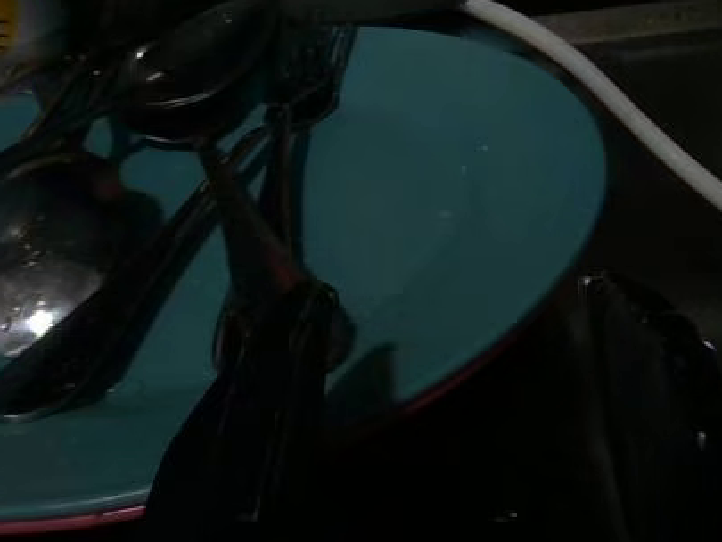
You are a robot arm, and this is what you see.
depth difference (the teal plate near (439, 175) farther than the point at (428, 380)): 8.6 cm
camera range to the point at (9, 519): 11.7 cm
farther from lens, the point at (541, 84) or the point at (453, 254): the point at (541, 84)
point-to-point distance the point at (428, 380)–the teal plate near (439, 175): 9.9 cm
